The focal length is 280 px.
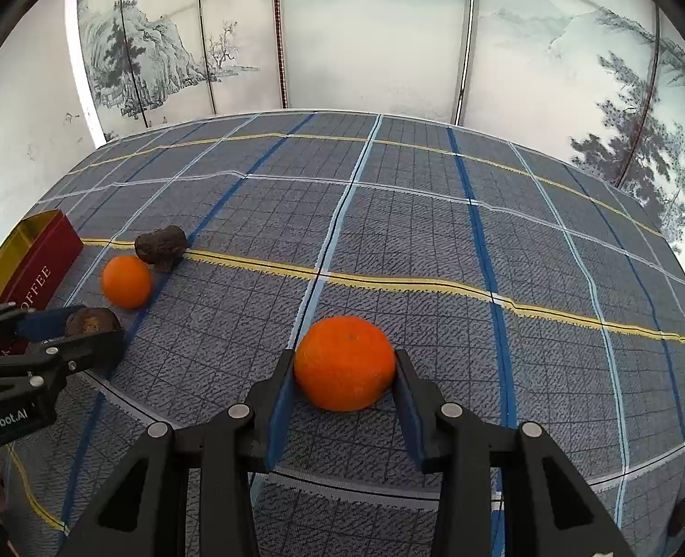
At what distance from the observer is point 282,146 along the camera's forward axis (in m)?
0.29

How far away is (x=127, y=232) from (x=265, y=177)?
0.467 ft

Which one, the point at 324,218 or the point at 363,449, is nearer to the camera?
the point at 363,449

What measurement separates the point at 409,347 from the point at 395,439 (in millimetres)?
46

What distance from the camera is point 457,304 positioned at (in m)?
0.15

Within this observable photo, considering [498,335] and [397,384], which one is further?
[498,335]

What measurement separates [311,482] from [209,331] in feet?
0.30

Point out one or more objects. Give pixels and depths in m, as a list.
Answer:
- blue-grey checked tablecloth (436, 233): 0.187 m

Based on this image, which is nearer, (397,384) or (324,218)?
(397,384)

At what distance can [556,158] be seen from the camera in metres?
0.33

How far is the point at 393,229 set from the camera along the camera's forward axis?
0.19 meters

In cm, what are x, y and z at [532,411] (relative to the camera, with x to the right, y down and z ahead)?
(9.4, 6.4, 10.3)

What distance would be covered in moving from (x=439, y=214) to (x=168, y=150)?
391 mm

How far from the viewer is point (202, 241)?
185mm

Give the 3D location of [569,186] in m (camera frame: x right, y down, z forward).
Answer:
(0.306, -0.127, 0.268)

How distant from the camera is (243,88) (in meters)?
0.76

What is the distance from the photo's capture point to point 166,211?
216mm

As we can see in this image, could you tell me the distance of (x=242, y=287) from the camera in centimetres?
15.7
